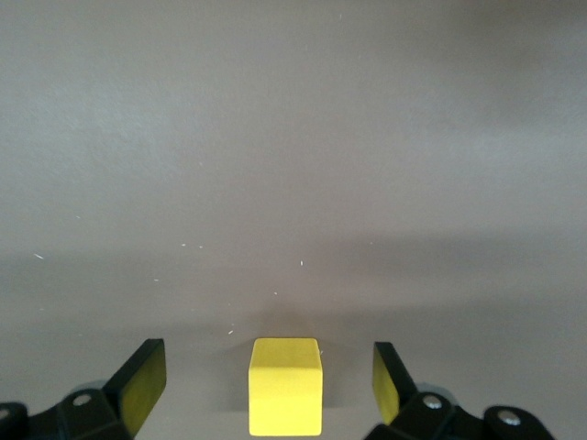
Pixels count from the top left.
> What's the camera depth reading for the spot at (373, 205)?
0.269 meters
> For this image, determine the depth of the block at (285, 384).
0.233 meters
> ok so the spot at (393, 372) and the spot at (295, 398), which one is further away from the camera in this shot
the spot at (295, 398)
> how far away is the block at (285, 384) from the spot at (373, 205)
0.141 meters
